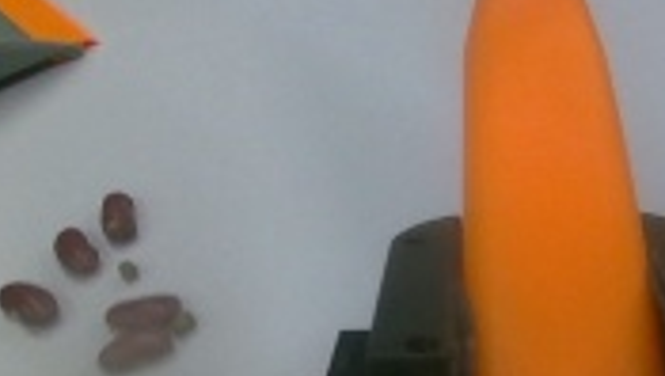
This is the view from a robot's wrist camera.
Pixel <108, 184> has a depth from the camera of nine inches.
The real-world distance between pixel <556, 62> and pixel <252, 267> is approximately five inches.
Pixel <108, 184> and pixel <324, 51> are three inches apart.
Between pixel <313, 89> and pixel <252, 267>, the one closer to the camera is pixel <252, 267>.
